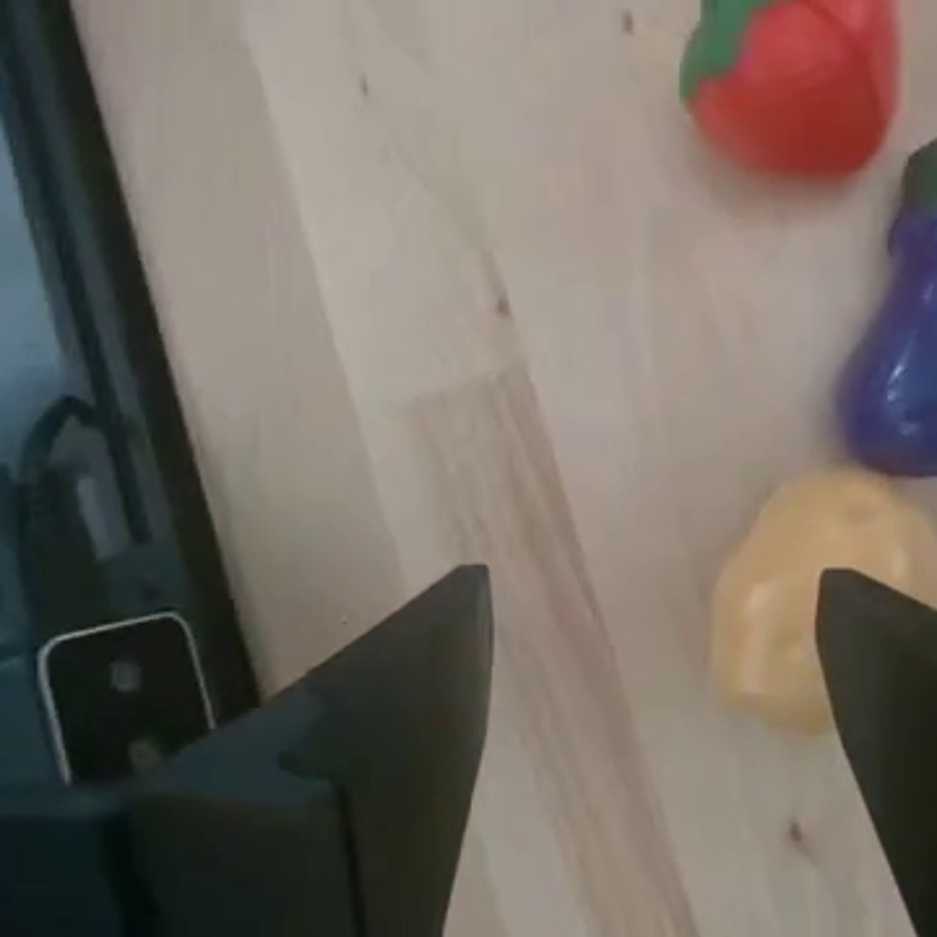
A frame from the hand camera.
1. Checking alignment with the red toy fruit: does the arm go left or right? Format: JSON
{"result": "right"}
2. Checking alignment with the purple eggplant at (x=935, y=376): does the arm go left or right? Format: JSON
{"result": "right"}
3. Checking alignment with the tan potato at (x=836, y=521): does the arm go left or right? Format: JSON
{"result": "right"}
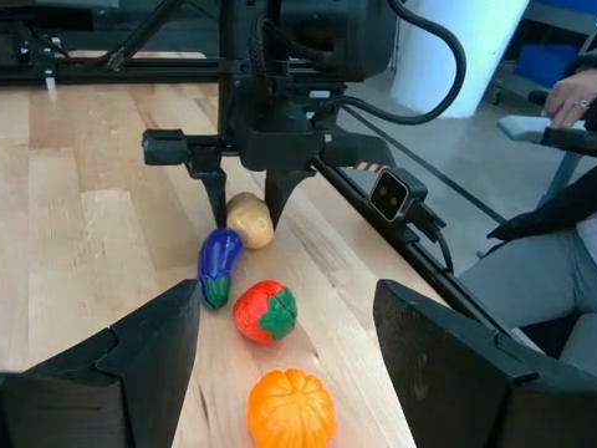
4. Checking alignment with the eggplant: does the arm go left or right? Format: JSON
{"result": "left"}
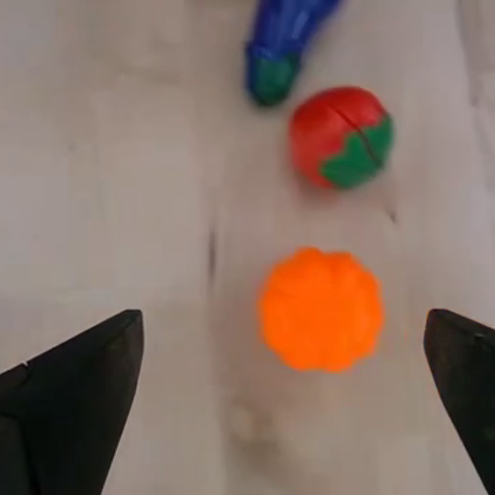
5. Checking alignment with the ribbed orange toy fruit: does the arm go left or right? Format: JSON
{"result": "right"}
